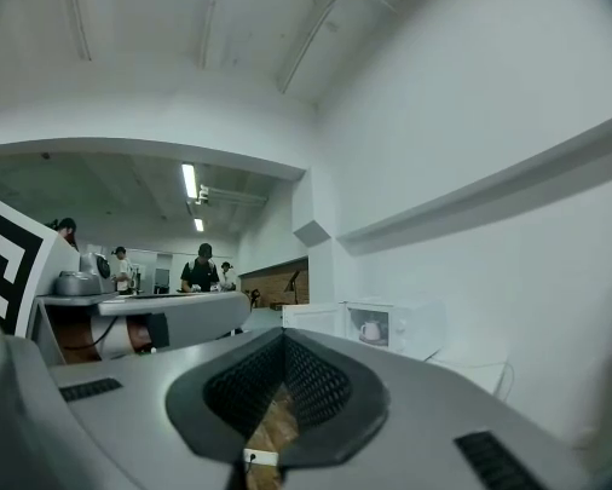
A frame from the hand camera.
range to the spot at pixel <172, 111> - 1.09 m.
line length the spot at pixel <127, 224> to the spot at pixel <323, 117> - 6.53 m.
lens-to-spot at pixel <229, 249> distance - 5.91 m.
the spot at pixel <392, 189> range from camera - 0.99 m.
